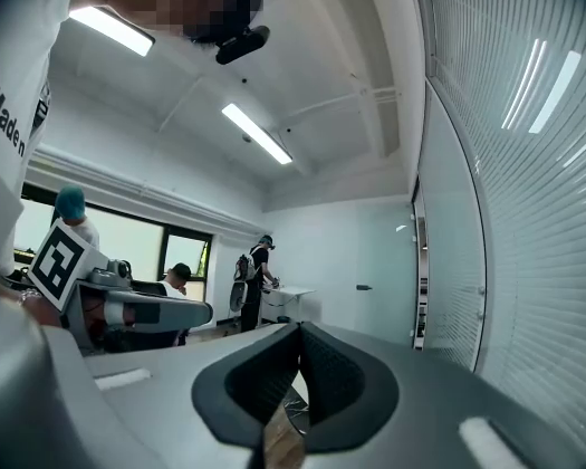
- distance from camera to the spot at 175,318: 13 cm
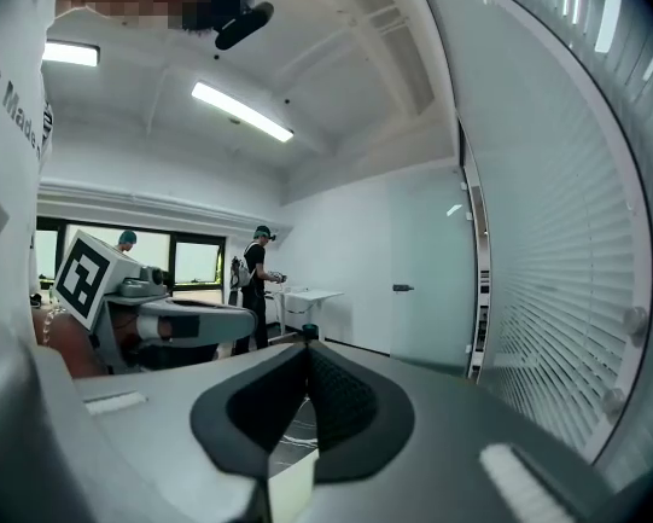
- distance from camera to the spot at 366,145: 240 cm
